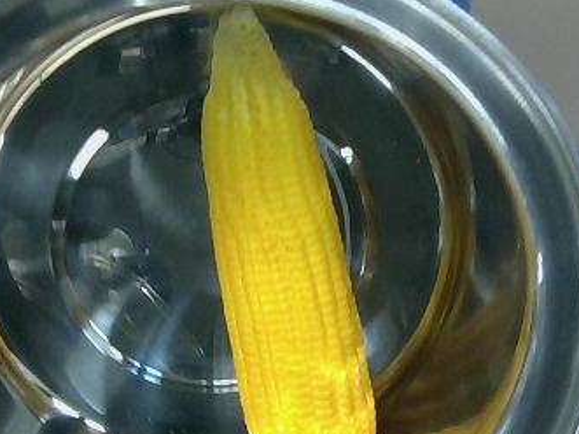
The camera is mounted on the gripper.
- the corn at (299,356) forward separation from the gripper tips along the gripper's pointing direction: 12 centimeters.
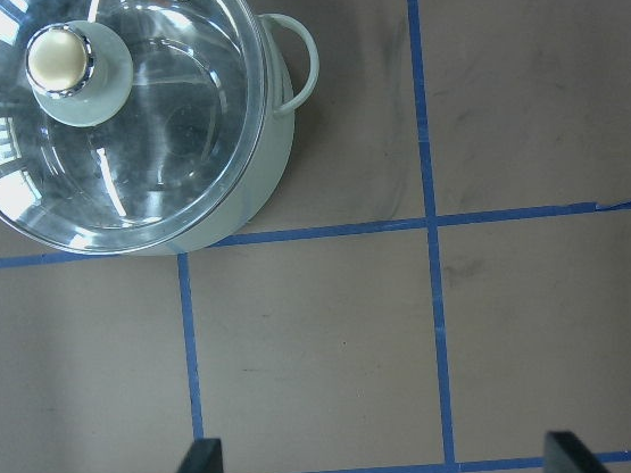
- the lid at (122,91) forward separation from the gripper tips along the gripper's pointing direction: 20 centimeters.
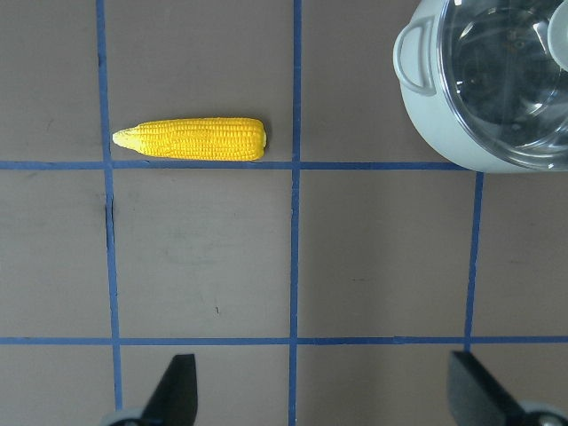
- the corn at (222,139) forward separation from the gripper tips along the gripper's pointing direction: 33 centimeters.
